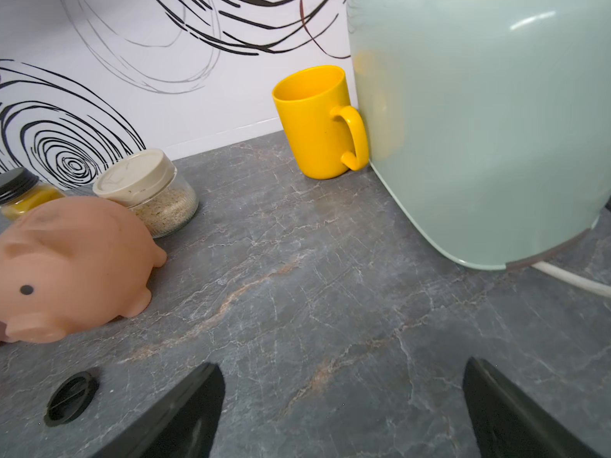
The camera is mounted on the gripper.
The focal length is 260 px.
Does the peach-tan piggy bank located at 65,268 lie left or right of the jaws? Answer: Left
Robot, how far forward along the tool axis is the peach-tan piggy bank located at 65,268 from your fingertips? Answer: 3.9 inches
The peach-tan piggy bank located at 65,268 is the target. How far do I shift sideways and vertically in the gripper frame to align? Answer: Left 8.4 inches and down 1.1 inches
